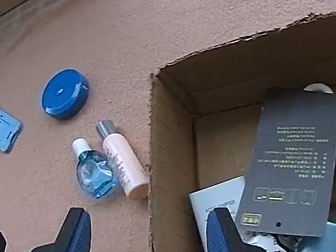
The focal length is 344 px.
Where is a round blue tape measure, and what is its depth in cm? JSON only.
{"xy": [65, 94], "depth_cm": 31.3}
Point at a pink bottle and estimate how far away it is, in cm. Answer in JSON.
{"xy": [125, 161], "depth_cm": 24.6}
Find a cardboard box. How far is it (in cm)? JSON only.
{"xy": [171, 188], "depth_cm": 19.3}
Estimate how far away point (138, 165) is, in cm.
24.6
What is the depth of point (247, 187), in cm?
18.1
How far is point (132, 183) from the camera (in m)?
0.235
